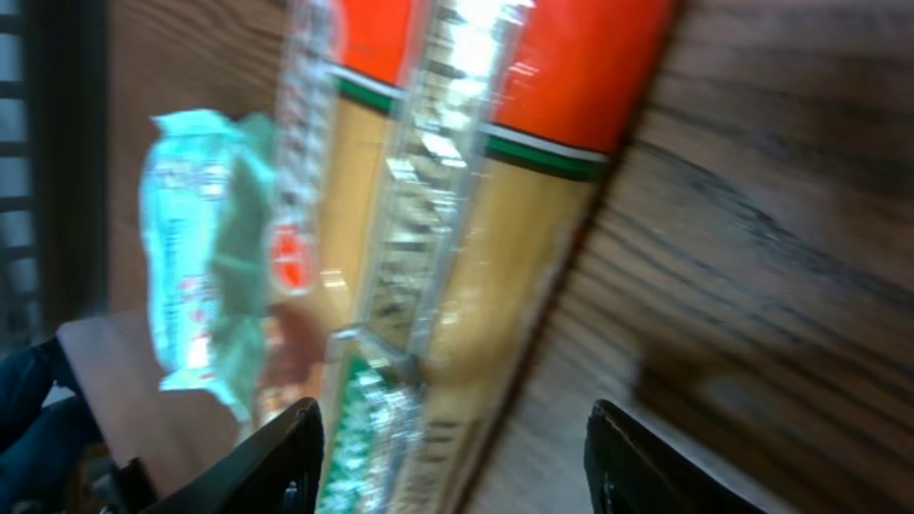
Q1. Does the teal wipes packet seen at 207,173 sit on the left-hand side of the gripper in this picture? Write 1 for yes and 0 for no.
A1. 1

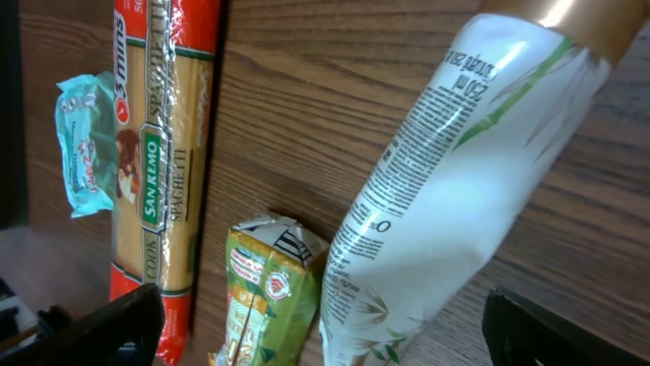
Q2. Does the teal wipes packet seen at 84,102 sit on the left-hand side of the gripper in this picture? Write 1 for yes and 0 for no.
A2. 1

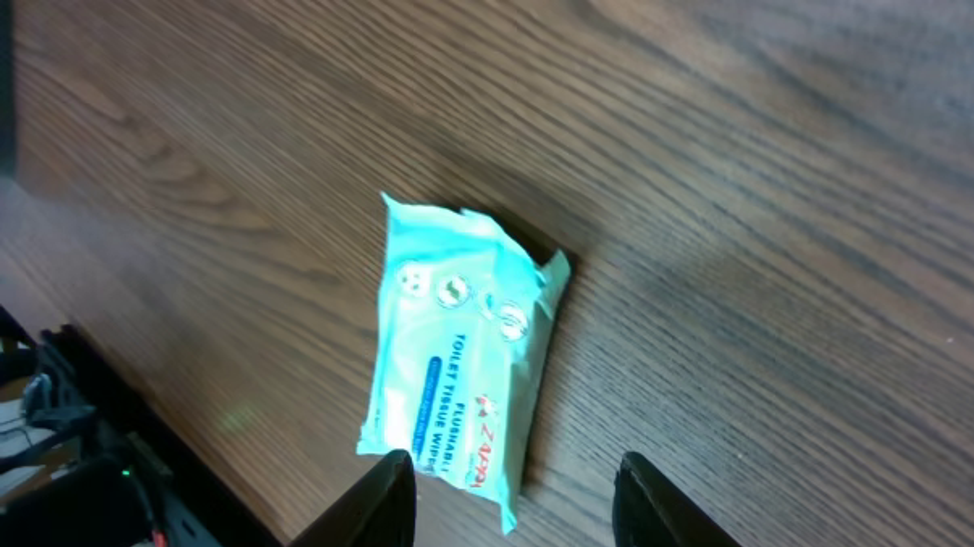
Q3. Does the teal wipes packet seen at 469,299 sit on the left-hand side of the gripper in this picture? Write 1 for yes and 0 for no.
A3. 1

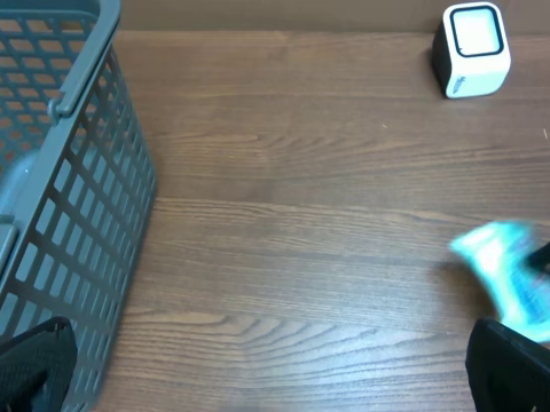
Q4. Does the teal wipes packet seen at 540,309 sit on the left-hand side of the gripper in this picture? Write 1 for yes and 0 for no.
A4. 0

